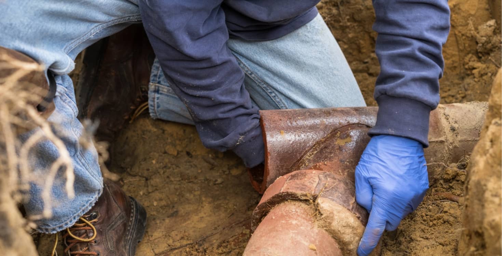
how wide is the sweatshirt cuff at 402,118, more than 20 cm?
nope
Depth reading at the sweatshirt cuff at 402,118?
Its depth is about 107.7 cm.
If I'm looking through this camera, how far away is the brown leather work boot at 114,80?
146.6 cm.
